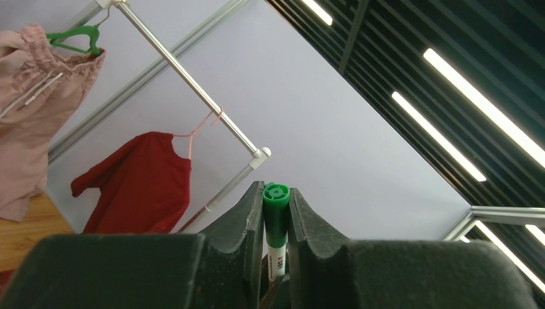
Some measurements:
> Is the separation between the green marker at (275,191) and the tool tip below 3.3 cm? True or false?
true
